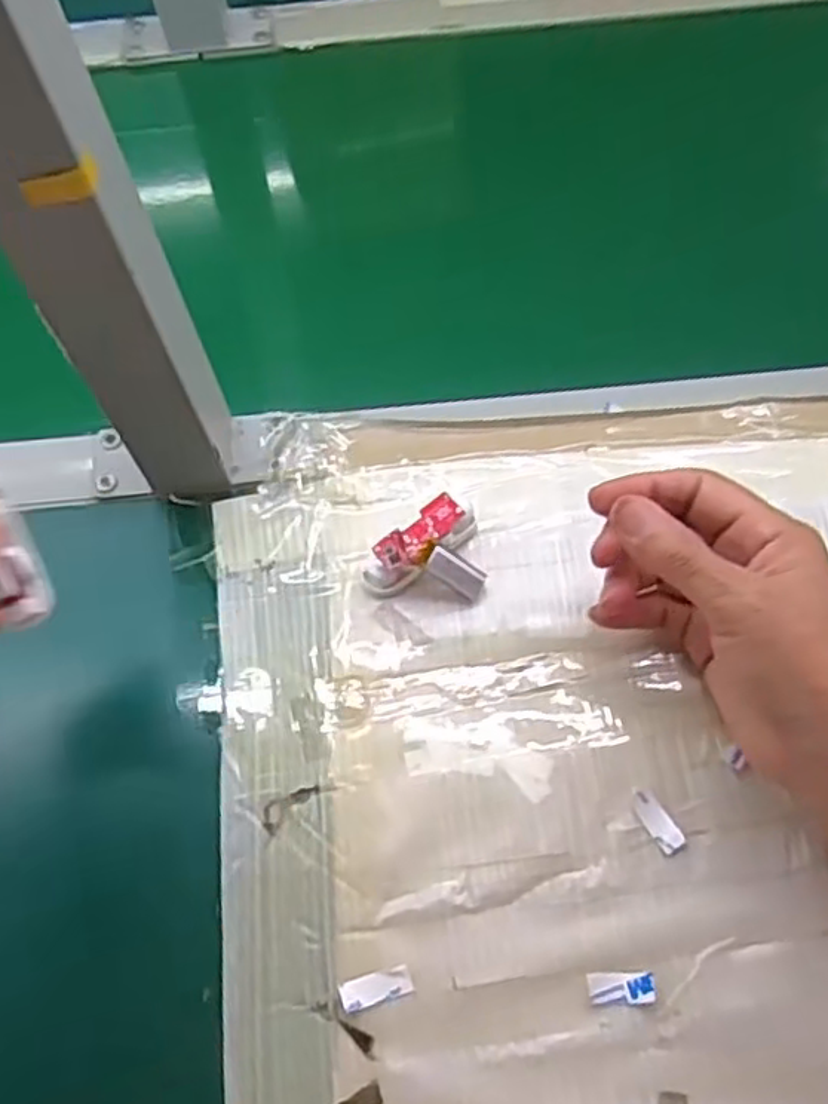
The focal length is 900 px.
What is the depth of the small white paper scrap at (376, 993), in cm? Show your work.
Edges: (339, 1002), (411, 977)
True span ≈ 2.8 cm
Span in the image = √((411 − 339)² + (1002 − 977)²) = 76 px
Distance = focal length × true span ÷ span in the image = 900 × 2.8 ÷ 76 = 33.2 cm
